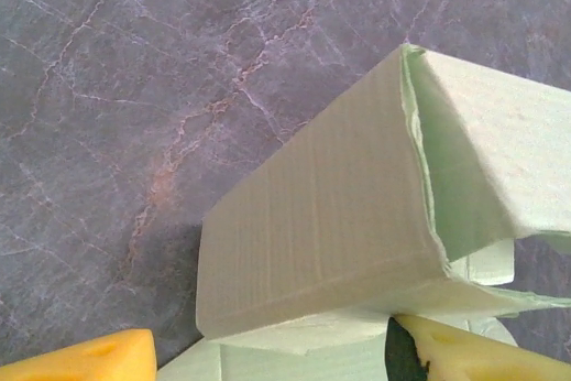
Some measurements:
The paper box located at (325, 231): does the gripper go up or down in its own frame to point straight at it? The gripper should go up.
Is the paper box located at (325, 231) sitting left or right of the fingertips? Right, that's it.
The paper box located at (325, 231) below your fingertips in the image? No.
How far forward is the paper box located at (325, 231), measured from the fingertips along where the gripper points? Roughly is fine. 0.01 meters in the pointing direction.
